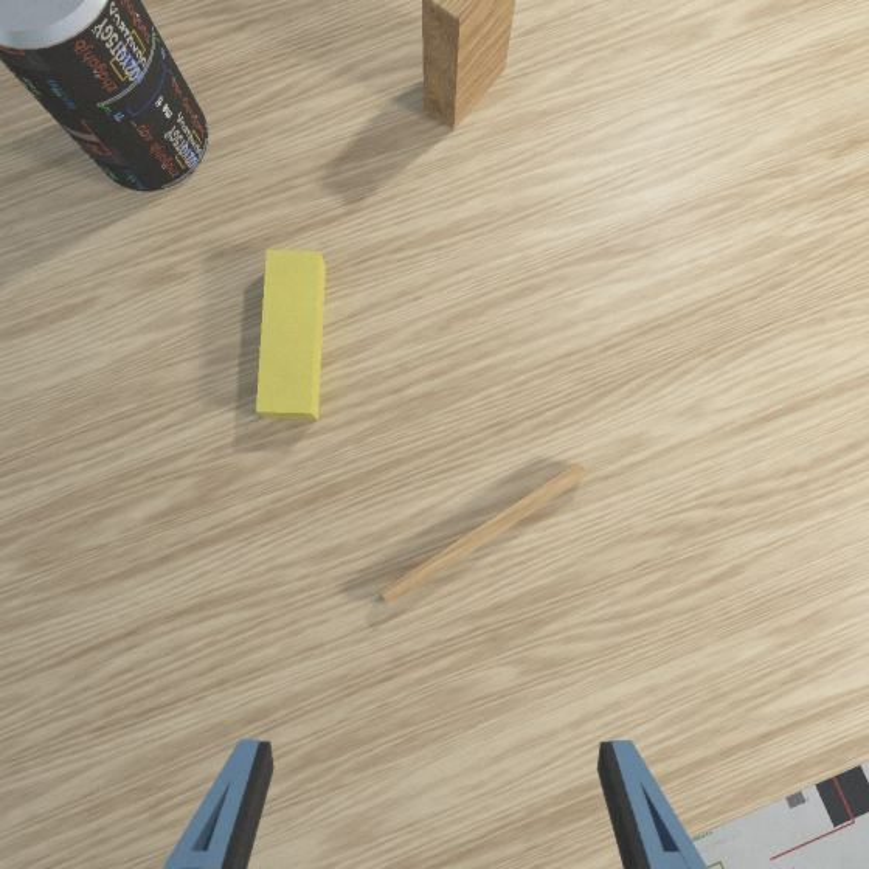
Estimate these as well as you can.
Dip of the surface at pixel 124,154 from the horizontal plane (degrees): 90°
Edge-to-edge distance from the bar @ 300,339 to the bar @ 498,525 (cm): 9.6 cm
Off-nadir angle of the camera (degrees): 8°
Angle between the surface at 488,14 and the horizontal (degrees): 90°
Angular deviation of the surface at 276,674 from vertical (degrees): 90°
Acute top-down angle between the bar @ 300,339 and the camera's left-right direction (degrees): 88°
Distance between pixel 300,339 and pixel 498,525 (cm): 14.1 cm
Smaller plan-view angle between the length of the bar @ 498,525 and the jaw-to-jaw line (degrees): 33°
